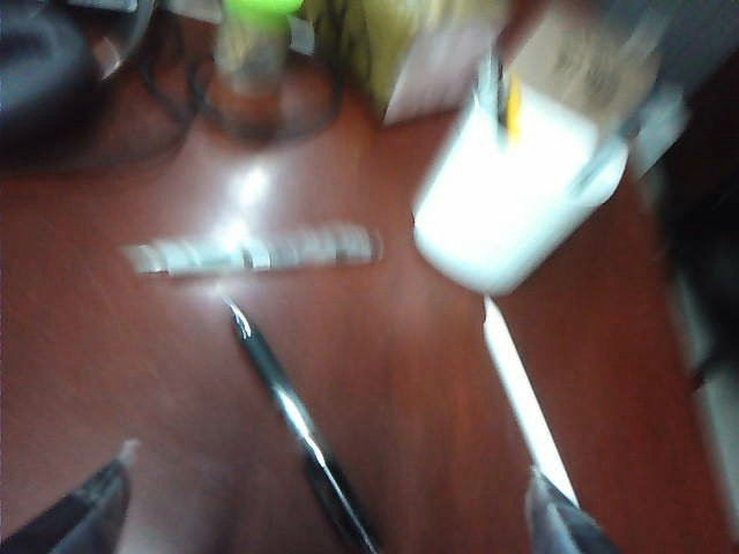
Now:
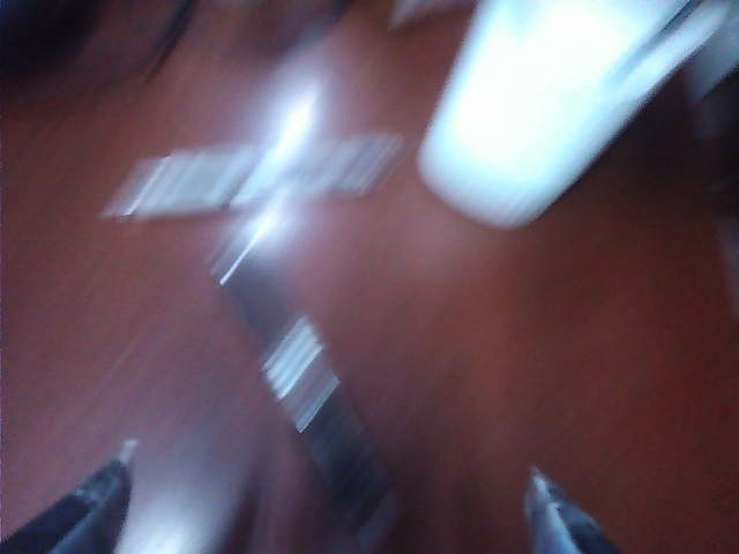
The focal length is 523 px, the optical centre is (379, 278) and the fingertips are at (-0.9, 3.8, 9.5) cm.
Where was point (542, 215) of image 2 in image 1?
[520, 286]
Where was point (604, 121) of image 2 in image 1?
[568, 217]
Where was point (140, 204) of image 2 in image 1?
[168, 263]
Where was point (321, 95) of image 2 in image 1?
[322, 180]
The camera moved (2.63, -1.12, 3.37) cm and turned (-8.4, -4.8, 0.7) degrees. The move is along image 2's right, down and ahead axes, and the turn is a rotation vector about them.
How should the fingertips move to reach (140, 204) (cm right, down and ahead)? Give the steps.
In image 1: (168, 263)
Lens distortion: small
Without the rotation = (168, 263) rotated by (8.4, 4.8, -0.7) degrees = (214, 189)
Parallax in x = 214 - 140 = 74 px
Pixels from centre = 214 - 379 = -165 px
Depth = (focal length · move right - pixels from centre · move ahead) / parallax = (523 · 2.63 - (-165) · 3.37) / 74 = (1375.49 - (-556.05)) / 74 = 1931.54 / 74 = 26.1 cm
Right of the camera = (x - centre x) · depth / focal length = (140 - 379) · 26.1 / 523 = -11.9 cm
Down from the camera = (y - centre y) · depth / focal length = (204 - 278) · 26.1 / 523 = -3.7 cm
Offset = (right, down, depth) - fingertips = (-11.9, -3.7, 26.1) - (-0.9, 3.8, 9.5) = (-11.0, -7.5, 16.6) cm
If I closed now, would that point be between the fingertips? no
